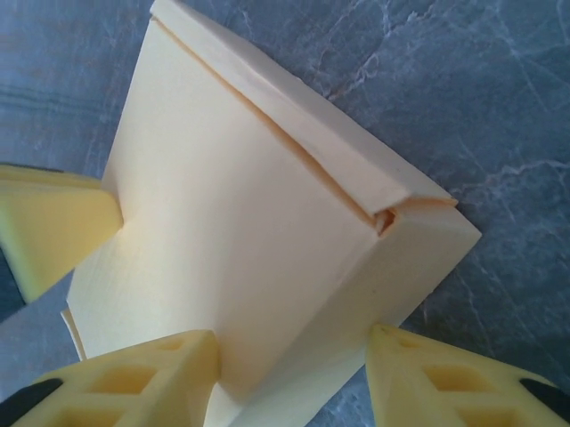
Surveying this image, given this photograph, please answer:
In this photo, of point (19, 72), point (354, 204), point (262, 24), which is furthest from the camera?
point (19, 72)

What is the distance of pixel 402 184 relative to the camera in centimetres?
6.2

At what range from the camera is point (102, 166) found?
23.3 cm

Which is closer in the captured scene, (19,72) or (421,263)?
(421,263)

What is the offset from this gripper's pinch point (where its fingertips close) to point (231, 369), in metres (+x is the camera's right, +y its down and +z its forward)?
(-0.015, 0.004, -0.008)

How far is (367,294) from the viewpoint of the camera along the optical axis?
2.89 inches

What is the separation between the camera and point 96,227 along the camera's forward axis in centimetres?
12.0

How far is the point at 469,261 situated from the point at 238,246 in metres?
0.059

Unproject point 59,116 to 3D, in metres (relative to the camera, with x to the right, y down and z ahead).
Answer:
(-0.191, -0.078, 0.287)

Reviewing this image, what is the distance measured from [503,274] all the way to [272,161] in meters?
0.062

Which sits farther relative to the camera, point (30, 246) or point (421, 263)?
point (30, 246)

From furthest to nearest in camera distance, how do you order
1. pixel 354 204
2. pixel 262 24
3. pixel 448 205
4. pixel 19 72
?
pixel 19 72 > pixel 262 24 > pixel 448 205 > pixel 354 204

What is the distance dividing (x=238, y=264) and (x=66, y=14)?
296 mm

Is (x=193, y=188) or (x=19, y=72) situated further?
(x=19, y=72)

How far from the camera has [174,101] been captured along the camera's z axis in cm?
10.1

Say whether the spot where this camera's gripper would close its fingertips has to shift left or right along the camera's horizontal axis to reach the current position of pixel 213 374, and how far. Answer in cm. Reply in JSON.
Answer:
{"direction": "left", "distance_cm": 2.1}

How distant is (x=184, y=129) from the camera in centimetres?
9.7

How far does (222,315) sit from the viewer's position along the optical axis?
88 mm

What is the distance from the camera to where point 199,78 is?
0.092 m

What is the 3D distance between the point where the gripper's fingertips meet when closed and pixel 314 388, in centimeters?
2.0

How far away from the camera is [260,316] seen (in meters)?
0.079

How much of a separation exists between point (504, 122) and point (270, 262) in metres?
0.065

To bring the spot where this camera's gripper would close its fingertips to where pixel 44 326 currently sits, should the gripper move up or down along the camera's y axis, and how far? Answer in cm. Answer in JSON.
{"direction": "down", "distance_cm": 7.8}

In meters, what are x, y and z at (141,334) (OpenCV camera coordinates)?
(-0.050, 0.043, 0.118)

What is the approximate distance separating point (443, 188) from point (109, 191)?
4.62 inches

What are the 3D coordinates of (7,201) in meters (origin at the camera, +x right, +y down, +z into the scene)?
(-0.079, -0.003, 0.096)
